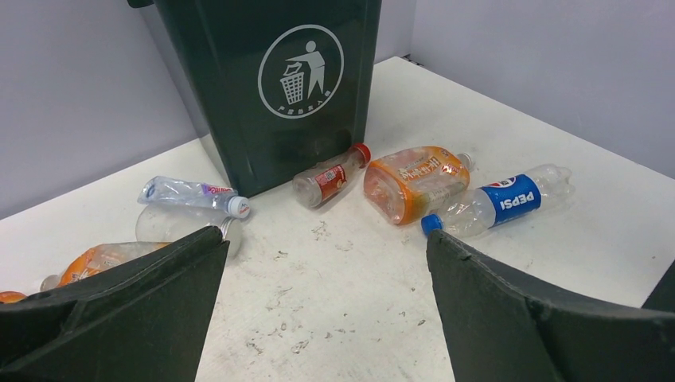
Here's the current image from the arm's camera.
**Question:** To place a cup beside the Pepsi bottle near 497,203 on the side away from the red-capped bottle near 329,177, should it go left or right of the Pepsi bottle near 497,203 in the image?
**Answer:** right

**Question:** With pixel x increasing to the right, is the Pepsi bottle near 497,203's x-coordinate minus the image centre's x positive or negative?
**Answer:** positive

